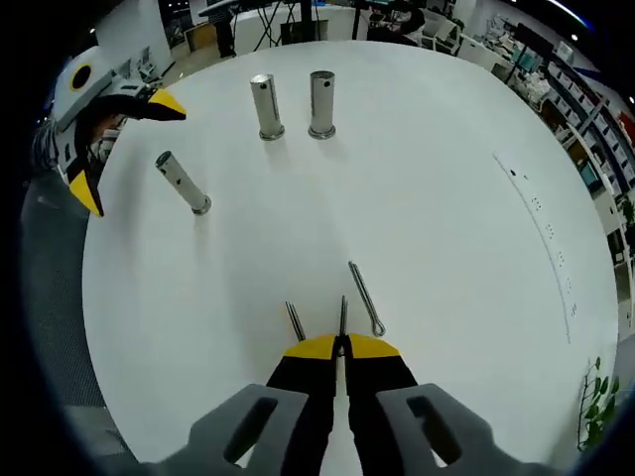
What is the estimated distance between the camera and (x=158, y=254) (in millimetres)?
134

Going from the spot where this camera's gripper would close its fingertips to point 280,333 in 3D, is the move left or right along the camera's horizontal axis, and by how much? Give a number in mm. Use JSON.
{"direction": "left", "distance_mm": 36}

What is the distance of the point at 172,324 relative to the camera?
116 mm

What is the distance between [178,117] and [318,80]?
0.427 feet

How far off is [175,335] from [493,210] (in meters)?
0.308

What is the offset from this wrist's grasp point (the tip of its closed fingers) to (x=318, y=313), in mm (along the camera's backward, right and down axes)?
(-3, -12, -16)

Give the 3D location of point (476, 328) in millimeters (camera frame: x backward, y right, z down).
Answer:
(-127, 116, 69)

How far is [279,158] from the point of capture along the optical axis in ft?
0.565

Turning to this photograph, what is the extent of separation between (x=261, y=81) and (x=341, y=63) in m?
0.241

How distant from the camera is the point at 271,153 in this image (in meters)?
0.174

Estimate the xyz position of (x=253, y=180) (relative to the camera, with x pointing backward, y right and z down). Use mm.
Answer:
(-162, -65, -51)

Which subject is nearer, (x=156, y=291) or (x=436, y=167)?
(x=156, y=291)

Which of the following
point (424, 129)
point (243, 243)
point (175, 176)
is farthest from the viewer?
point (424, 129)

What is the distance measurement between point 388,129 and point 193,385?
0.293 meters

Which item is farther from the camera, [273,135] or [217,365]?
[273,135]

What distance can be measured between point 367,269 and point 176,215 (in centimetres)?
16.8

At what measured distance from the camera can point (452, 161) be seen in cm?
18.6

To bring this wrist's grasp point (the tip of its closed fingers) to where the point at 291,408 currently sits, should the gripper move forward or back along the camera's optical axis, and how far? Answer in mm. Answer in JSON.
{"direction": "back", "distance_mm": 78}

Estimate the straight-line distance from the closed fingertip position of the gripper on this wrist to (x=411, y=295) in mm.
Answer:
58

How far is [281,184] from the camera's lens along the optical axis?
0.162 metres

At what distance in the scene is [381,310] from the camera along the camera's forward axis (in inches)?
5.15

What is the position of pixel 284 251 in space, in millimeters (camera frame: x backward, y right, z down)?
(-142, -32, 6)

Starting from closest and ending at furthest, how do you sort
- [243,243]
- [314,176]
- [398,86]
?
1. [243,243]
2. [314,176]
3. [398,86]

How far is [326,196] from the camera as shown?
159 millimetres

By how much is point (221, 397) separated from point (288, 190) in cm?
16.6

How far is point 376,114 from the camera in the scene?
204mm

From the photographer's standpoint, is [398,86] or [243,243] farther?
[398,86]
